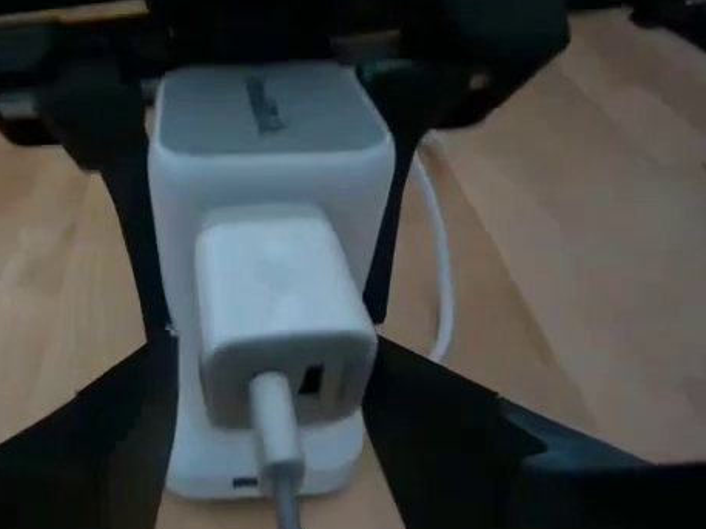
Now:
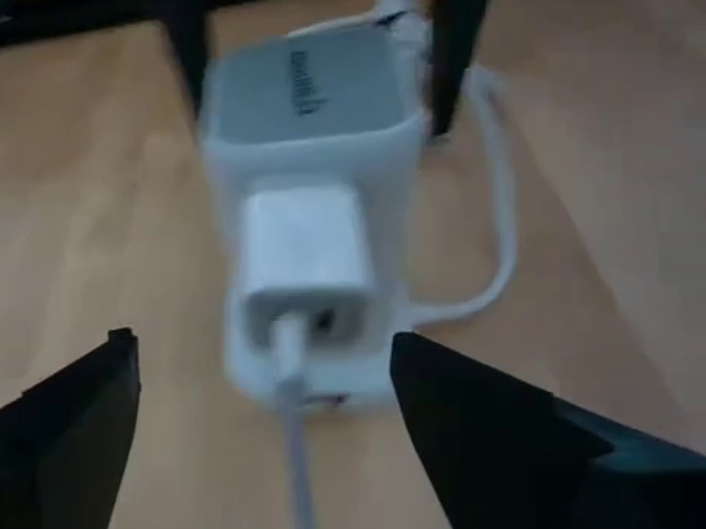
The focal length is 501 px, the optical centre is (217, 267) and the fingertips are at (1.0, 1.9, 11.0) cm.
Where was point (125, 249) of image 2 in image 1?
[59, 298]
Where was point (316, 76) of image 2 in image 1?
[277, 99]
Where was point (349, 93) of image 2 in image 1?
[316, 115]
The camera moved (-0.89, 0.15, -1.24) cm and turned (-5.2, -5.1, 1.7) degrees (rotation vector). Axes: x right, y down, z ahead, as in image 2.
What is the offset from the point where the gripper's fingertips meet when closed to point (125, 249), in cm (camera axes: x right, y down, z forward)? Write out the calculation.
Match in image 1: (59, 298)
Lens distortion: small
Corrected for the turn = (59, 298) rotated by (5.2, 5.1, -1.7) degrees = (107, 256)
Disparity in x = 107 − 125 = -18 px
Pixels from centre = 107 − 217 = -110 px
Depth = (focal length × move right − pixels from centre × move ahead) / disparity = (501 × (-0.89) − (-110) × (-1.24)) / (-18) = (-445.89 − 136.4) / (-18) = -582.29 / (-18) = 32.3 cm
Right of the camera = (x − centre x) × depth / focal length = (125 − 217) × 32.3 / 501 = -5.9 cm
Down from the camera = (y − centre y) × depth / focal length = (249 − 267) × 32.3 / 501 = -1.2 cm
Offset = (right, down, depth) − fingertips = (-5.9, -1.2, 32.3) − (1.0, 1.9, 11.0) = (-6.9, -3.1, 21.3) cm
Would closing now pinch that exact spot? no
